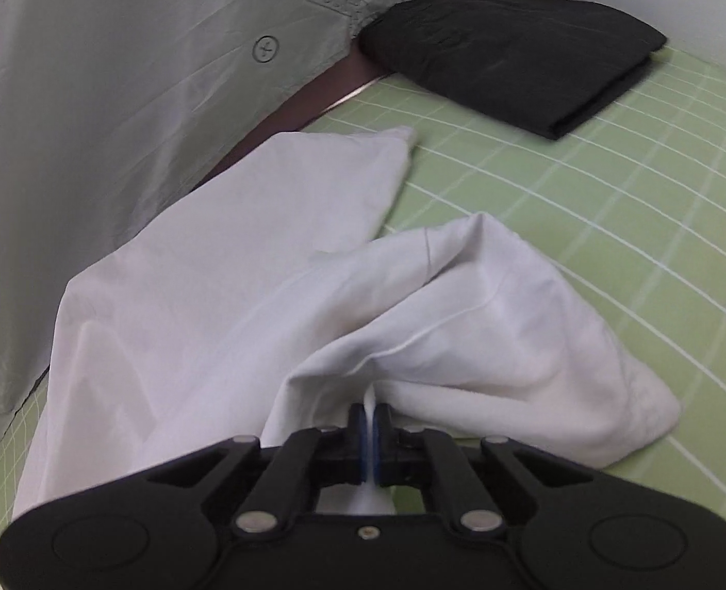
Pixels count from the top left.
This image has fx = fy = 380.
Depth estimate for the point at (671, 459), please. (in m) approximately 0.107 metres
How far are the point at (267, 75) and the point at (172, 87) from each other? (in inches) approximately 3.7 inches
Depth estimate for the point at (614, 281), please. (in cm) approximately 16.4 centimetres
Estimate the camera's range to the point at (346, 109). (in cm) approximately 38.5 centimetres
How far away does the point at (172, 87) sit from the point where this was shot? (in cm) approximately 27.7 centimetres
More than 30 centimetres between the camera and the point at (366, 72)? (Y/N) Y
